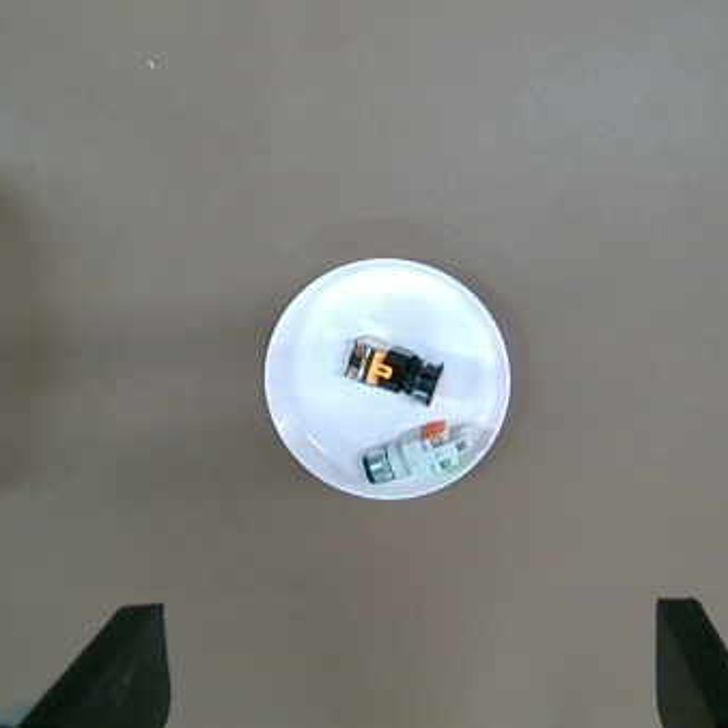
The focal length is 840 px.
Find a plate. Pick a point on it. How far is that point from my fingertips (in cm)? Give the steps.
Where the fingertips would meet: at (411, 617), depth ≈ 16.4 cm
Plate: at (406, 304), depth ≈ 62.8 cm
Forward = object depth - fingertip depth = 62.8 - 16.4 = 46.4 cm
Right of the fingertips ≈ -3.4 cm
Down from the fingertips ≈ -6.6 cm
Straight-line distance = √(forward² + right² + down²) = √(46.4² + (-3.4)² + (-6.6)²) = 47.0 cm
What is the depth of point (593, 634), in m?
0.672
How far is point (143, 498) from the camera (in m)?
0.658
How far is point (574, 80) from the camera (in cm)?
60.9
